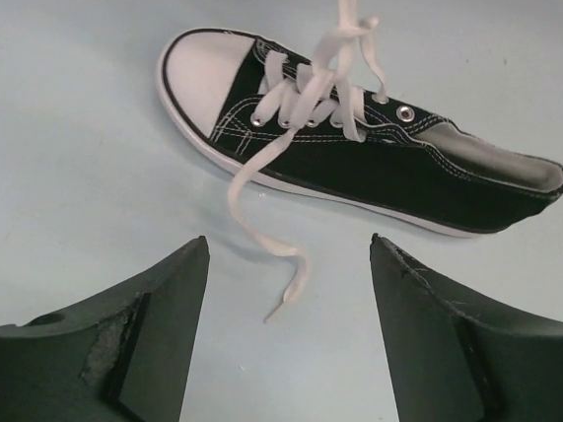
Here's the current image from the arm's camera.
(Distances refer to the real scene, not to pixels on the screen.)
1. Please estimate how far the spot at pixel (81, 116) lies from the spot at pixel (445, 273). A rough figure will do.
286 mm
2. In this picture, how far from the camera is the spot at pixel (130, 347)? A rough figure will do.
82 mm
3. For this image, determine the depth of the spot at pixel (274, 246). A rough figure will do.
272 mm
4. For the spot at pixel (81, 116) and the spot at pixel (326, 93), how much farther from the camera is the first? A rough figure will do.
66 mm
5. Pick the farther one: the spot at pixel (25, 207) or the spot at pixel (73, 392).
the spot at pixel (25, 207)
6. Distance of the spot at pixel (445, 273) from the lens? A rough figure will do.
269 mm
